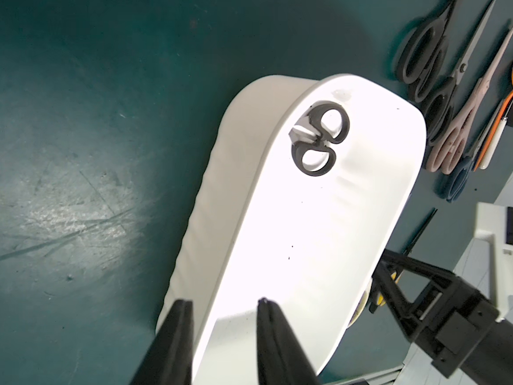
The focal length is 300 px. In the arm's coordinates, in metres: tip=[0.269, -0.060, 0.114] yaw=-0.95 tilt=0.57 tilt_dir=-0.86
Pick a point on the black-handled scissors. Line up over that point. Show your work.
Black-handled scissors: pixel (436, 108)
Spot straight below the gripper: (133, 179)
Error right in the picture ≈ 0.341 m
Error up in the picture ≈ -0.011 m, ignoring height (the point only appears above the landing spot because of the viewpoint)
Picture right, in the arm's axes = (cos(yaw), sin(yaw)) = (cos(-0.95), sin(-0.95)) = (0.582, -0.813)
Picture up, in the arm's axes = (-sin(yaw), cos(yaw)) = (0.813, 0.582)
Move = error right × picture right + error up × picture up = 0.341 × (0.582, -0.813) + (-0.011) × (0.813, 0.582) = (0.190, -0.284) m
New position = tip + move = (0.269, -0.060) + (0.190, -0.284) = (0.459, -0.344) m
Distance to move = √(0.190² + (-0.284)²) = 0.342 m
Already lined up (within 0.02 m)? 0.342 ≥ 0.02, so no
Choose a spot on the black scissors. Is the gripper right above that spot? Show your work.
Black scissors: pixel (421, 60)
Spot straight below the gripper: (133, 179)
Error right in the picture ≈ 0.274 m
Error up in the picture ≈ 0.043 m
Picture right, in the arm's axes = (cos(yaw), sin(yaw)) = (cos(-0.95), sin(-0.95)) = (0.582, -0.813)
Picture up, in the arm's axes = (-sin(yaw), cos(yaw)) = (0.813, 0.582)
Move = error right × picture right + error up × picture up = 0.274 × (0.582, -0.813) + 0.043 × (0.813, 0.582) = (0.194, -0.198) m
New position = tip + move = (0.269, -0.060) + (0.194, -0.198) = (0.463, -0.258) m
Distance to move = √(0.194² + (-0.198)²) = 0.277 m
Lined up (within 0.02 m)? 0.277 ≥ 0.02, so no
